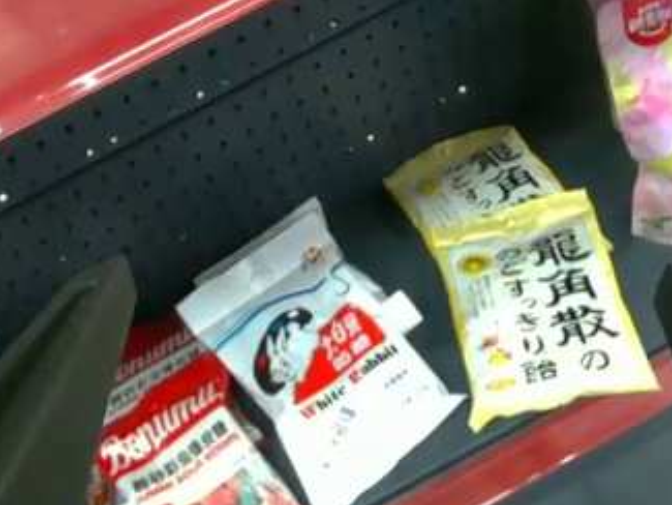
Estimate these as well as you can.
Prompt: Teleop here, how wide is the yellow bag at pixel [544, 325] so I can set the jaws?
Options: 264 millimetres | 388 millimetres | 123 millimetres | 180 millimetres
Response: 123 millimetres

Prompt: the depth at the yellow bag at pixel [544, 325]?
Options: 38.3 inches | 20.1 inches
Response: 20.1 inches

